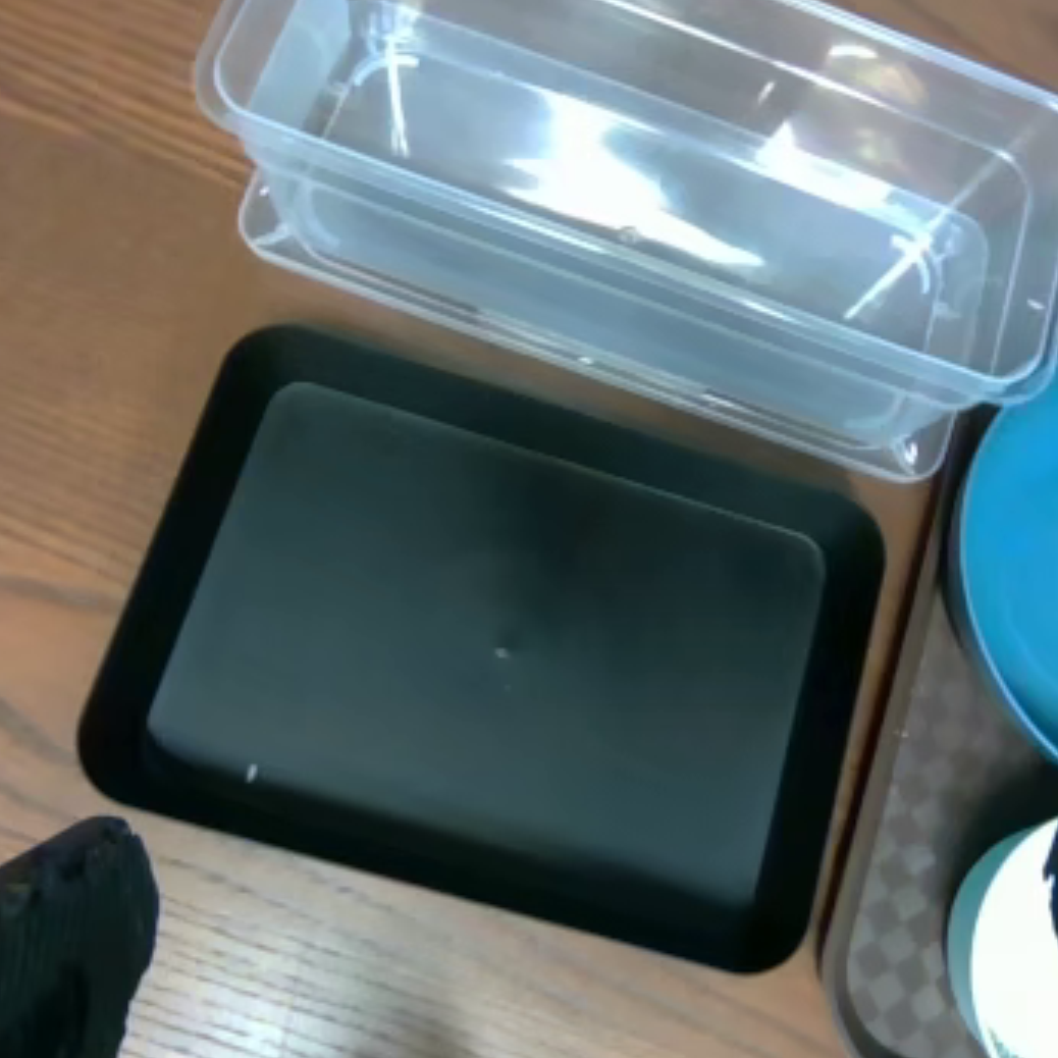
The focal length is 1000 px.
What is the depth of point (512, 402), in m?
0.418
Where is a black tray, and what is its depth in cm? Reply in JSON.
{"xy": [496, 622], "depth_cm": 40.2}
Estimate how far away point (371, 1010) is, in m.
0.365
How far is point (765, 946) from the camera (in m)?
0.384
